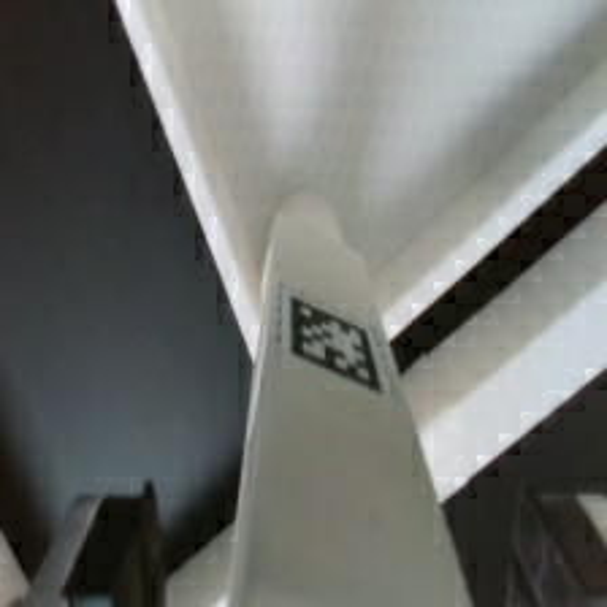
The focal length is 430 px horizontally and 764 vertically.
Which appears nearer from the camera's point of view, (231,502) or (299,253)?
(299,253)

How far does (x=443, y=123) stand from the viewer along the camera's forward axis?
0.568ft

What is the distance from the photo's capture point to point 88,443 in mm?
198

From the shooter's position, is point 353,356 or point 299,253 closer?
point 353,356

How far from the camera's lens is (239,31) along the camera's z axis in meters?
0.164

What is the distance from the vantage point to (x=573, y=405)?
20.1 cm

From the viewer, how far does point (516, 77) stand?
0.560ft

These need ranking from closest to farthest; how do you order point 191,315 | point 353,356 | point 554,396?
point 353,356, point 554,396, point 191,315

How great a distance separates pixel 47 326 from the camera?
187 millimetres

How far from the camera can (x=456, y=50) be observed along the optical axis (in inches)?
6.62

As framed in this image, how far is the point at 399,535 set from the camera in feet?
0.204

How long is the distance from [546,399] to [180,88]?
0.500ft

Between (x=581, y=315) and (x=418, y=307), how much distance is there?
0.061m

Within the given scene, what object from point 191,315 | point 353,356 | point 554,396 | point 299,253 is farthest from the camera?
point 191,315

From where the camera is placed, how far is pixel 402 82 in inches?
6.68

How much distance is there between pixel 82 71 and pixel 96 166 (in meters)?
0.021

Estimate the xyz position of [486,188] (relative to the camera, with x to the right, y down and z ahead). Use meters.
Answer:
(0.071, -0.025, 0.170)

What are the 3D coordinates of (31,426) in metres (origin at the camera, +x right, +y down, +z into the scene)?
(-0.126, 0.033, 0.196)

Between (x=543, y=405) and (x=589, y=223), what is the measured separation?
48 mm

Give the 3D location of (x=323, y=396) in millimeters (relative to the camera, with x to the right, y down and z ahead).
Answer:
(3, 10, 80)

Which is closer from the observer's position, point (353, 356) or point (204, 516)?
point (353, 356)

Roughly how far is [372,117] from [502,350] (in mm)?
73

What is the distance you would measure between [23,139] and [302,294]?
13.4 centimetres
